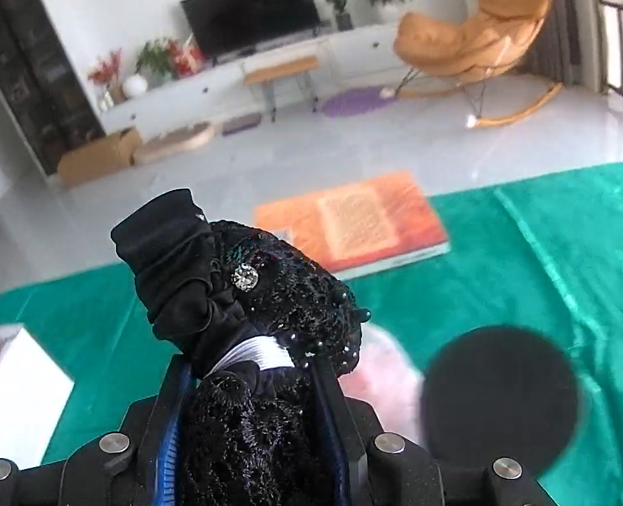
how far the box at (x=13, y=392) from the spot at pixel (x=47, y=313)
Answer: 0.22 m
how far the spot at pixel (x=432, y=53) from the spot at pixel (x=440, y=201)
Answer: 1.53 m
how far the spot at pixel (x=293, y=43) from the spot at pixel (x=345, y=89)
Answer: 0.46 m
